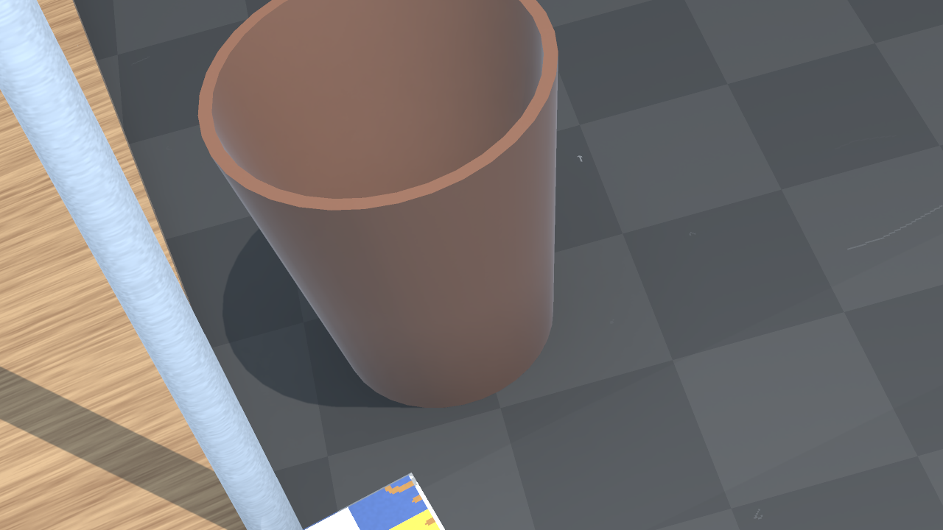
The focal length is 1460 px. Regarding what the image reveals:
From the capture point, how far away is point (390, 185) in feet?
1.21

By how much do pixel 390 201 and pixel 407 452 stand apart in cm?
8.6

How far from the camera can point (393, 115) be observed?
13.99 inches

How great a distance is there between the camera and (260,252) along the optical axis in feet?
1.30

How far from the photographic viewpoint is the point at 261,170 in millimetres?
329

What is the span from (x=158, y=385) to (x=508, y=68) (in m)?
0.12

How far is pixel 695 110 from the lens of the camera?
403 millimetres

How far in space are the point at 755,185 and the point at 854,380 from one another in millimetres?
66

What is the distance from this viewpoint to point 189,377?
0.28 m

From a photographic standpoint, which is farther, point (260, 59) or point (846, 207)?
point (846, 207)

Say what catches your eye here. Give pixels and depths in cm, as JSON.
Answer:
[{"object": "cup", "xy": [390, 124], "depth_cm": 35.7}]

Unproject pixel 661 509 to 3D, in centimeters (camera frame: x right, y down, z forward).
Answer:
(4.2, 5.4, 32.4)

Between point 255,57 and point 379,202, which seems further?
point 255,57

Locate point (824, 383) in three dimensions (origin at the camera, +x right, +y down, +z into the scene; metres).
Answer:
(0.082, 0.028, 0.338)

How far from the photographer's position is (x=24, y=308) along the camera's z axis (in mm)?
388

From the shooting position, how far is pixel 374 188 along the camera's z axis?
1.201 ft

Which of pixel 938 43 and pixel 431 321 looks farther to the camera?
pixel 938 43
